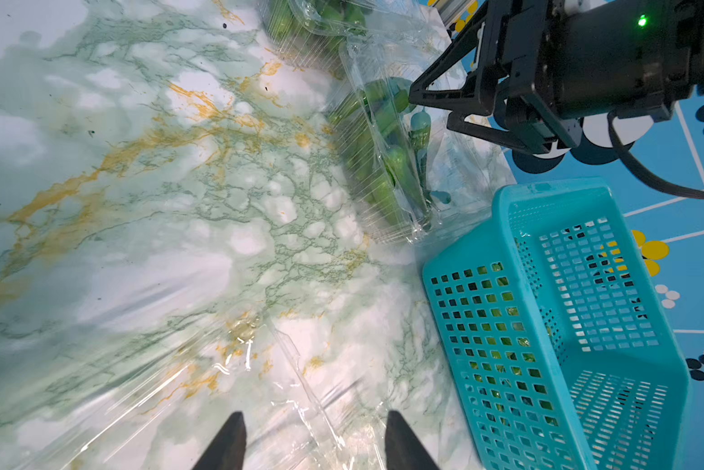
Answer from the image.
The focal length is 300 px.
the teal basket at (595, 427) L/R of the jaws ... right
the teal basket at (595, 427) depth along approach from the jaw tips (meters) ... 0.149
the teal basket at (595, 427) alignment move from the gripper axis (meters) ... 0.305 right, 0.214 down
